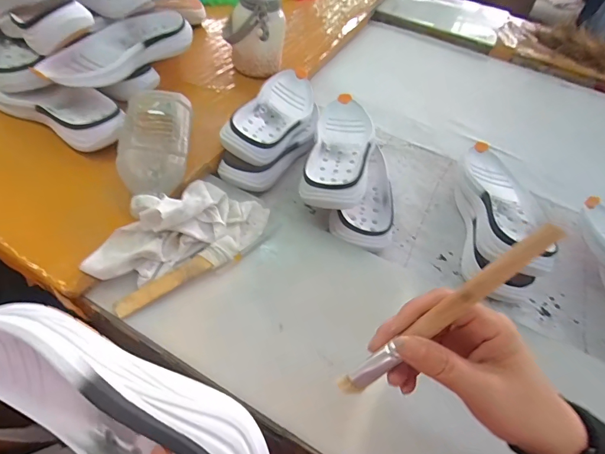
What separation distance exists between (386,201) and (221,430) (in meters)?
0.431

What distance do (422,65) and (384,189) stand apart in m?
0.514

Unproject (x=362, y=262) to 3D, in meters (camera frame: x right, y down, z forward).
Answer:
(0.083, 0.050, 0.520)

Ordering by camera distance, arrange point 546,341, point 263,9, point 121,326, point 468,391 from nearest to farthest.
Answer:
1. point 468,391
2. point 121,326
3. point 546,341
4. point 263,9

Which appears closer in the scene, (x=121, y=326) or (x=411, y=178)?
(x=121, y=326)

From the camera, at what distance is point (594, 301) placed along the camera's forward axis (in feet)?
1.767

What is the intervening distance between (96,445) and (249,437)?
134 mm

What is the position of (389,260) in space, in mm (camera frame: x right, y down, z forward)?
(122, 47, 525)

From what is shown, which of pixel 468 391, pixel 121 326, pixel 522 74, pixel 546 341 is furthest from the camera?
pixel 522 74

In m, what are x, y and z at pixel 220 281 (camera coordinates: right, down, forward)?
(-0.101, 0.066, 0.443)

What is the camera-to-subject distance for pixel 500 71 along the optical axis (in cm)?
85.4

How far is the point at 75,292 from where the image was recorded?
409 mm

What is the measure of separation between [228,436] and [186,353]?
0.201 meters

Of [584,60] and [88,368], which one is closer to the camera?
[88,368]

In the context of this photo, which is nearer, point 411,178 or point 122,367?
point 122,367

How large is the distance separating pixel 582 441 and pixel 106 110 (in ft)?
2.080

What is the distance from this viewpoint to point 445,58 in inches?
34.92

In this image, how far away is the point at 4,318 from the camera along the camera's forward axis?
25.4 centimetres

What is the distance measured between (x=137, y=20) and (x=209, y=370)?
606 millimetres

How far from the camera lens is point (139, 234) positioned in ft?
1.455

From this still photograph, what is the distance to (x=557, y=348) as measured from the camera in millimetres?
475

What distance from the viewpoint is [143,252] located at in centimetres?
43.2

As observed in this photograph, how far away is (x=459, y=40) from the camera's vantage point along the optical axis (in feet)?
2.999
